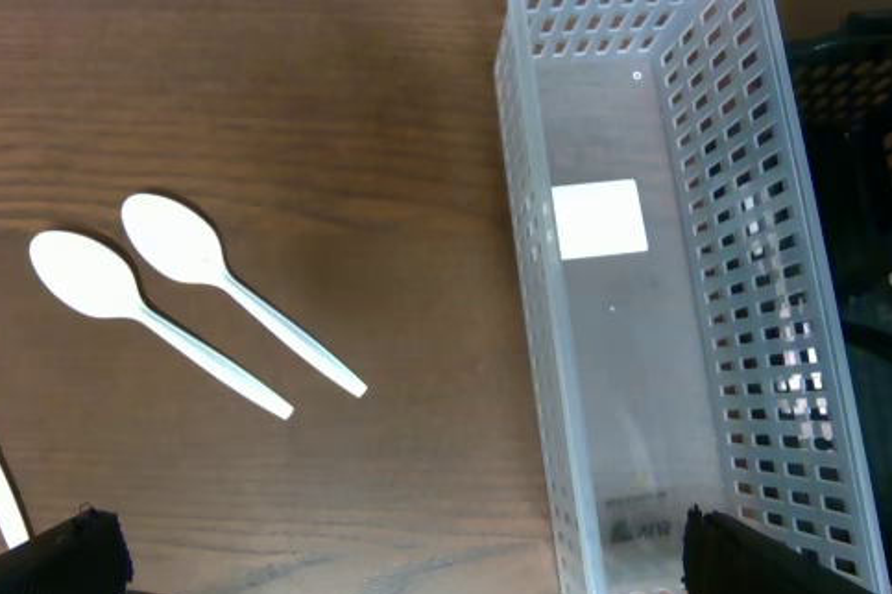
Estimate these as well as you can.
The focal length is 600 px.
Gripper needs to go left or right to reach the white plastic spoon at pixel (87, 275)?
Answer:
Left.
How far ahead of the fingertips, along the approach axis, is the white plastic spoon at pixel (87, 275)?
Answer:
Approx. 24.3 centimetres.
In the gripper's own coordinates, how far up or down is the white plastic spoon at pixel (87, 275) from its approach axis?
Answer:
Down 4.6 centimetres.
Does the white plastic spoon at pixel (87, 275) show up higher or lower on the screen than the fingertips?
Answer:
Higher.
